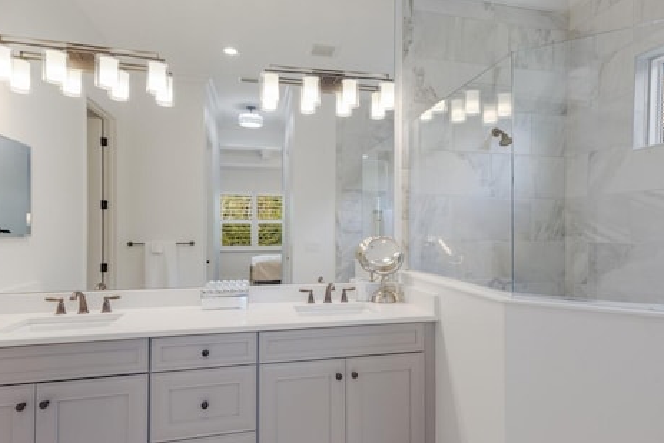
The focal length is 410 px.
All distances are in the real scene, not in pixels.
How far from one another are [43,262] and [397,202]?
199 cm

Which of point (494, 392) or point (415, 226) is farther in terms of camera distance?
point (415, 226)

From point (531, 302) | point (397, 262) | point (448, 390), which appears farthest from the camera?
point (397, 262)

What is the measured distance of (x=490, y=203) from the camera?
240 cm

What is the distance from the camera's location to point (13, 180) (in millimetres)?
2125

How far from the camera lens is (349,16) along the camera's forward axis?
254 cm

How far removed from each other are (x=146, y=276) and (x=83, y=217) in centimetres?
44

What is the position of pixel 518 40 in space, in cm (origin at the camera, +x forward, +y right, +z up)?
(279, 128, 123)

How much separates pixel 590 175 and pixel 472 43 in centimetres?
114

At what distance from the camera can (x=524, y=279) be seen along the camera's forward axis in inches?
72.9

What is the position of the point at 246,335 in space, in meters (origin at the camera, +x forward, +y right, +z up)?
(1.89, -0.39, -0.52)

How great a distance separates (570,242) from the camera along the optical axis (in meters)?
2.48

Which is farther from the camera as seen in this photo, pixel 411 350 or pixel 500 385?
pixel 411 350

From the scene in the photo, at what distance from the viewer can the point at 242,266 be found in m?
2.48

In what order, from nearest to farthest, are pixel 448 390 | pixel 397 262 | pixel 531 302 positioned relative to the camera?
1. pixel 531 302
2. pixel 448 390
3. pixel 397 262

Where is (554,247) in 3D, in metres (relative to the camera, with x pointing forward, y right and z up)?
(2.43, 1.34, -0.16)

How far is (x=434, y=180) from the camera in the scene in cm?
257

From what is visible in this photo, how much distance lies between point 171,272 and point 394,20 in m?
2.03

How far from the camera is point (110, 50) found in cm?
221

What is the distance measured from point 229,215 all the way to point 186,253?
1.12 ft

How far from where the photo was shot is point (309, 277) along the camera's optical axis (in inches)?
99.2

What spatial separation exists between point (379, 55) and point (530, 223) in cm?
139
